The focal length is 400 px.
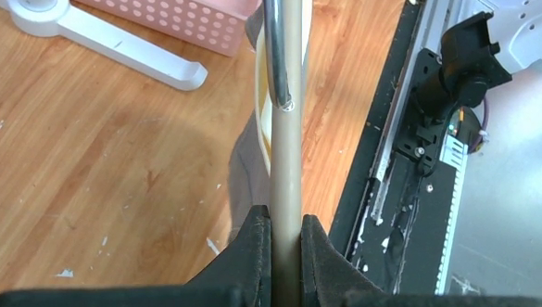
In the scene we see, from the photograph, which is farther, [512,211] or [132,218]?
[512,211]

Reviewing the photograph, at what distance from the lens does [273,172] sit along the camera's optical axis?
12.9cm

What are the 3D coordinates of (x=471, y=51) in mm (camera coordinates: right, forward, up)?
(233, 454, 118)

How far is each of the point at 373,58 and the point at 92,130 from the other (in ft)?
1.29

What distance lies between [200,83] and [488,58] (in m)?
0.33

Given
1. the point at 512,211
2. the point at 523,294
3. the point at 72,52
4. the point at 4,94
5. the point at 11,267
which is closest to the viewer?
the point at 11,267

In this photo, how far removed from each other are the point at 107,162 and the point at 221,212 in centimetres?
12.7

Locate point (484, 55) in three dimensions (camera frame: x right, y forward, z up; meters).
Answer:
(0.241, 0.441, 0.111)

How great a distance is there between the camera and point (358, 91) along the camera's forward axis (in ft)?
1.82

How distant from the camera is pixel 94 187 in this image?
40.4 cm

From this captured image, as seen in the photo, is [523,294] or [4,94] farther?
[523,294]

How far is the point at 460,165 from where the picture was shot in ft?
1.84

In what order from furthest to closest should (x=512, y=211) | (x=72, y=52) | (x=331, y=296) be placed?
(x=512, y=211)
(x=72, y=52)
(x=331, y=296)

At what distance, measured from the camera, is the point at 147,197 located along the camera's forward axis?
41.5 centimetres

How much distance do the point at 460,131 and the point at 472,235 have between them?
15.8cm

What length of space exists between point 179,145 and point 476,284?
406 millimetres

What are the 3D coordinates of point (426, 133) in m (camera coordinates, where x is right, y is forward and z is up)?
(0.217, 0.547, 0.028)

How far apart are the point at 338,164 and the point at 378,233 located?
98 mm

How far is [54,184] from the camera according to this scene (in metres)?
0.39

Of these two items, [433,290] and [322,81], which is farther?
[322,81]

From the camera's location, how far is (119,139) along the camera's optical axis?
43.0 cm

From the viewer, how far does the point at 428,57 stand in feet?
2.01

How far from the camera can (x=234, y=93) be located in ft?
1.62
